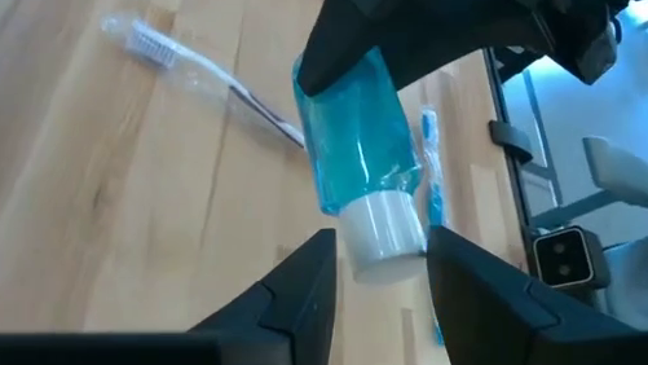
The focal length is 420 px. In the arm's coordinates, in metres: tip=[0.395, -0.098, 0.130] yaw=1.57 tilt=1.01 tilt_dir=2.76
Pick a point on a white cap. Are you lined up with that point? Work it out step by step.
White cap: at (380, 228)
Where the gripper would land, going straight down: (386, 238)
Error right in the picture ≈ -0.009 m
Error up in the picture ≈ -0.003 m
Picture right, in the arm's axes = (cos(yaw), sin(yaw)) = (cos(1.57), sin(1.57)) = (0.001, 1.000)
Picture up, in the arm's axes = (-sin(yaw), cos(yaw)) = (-1.000, 0.001)
Move = error right × picture right + error up × picture up = -0.009 × (0.001, 1.000) + (-0.003) × (-1.000, 0.001) = (0.003, -0.009) m
Target = tip + move = (0.395, -0.098) + (0.003, -0.009) = (0.398, -0.107) m
Length of the move = √(0.003² + (-0.009)²) = 0.009 m
Lined up (within 0.02 m)? 0.009 < 0.02, so yes
